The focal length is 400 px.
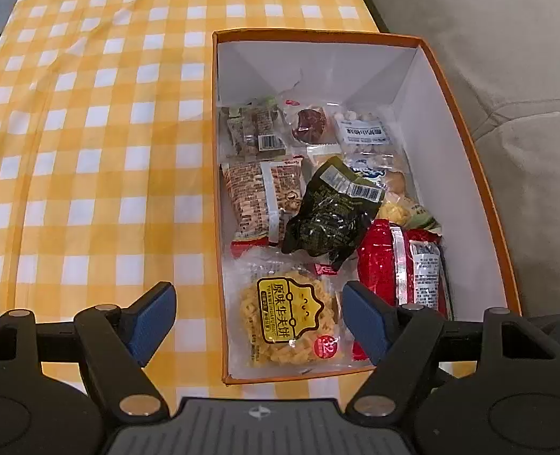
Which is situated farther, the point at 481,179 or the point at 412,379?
the point at 481,179

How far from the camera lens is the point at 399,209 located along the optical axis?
0.35 metres

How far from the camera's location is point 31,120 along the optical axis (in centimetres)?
40.0

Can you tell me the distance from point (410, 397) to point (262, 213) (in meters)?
0.29

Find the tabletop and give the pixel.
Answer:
[129,63]

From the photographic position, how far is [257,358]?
0.30 m

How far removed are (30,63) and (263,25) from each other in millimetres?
332

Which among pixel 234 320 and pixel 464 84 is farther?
pixel 464 84

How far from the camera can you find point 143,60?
1.470 ft

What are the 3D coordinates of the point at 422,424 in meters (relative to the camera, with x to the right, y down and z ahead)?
(0.022, 0.031, 0.054)

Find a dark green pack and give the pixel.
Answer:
[332, 212]

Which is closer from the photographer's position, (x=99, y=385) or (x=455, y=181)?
(x=99, y=385)

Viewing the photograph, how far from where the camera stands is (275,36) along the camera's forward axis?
33.6cm

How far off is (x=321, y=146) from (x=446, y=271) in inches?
6.87

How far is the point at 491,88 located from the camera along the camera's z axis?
1.779ft

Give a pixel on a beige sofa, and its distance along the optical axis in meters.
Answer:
(498, 15), 0.584 meters

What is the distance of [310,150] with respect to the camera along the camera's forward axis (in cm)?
39.0

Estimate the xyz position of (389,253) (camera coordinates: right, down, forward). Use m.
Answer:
(0.093, 0.023, 0.329)

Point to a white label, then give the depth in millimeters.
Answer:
(364, 132), 393 millimeters

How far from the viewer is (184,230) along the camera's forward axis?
0.37m

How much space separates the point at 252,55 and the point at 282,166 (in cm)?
11.1
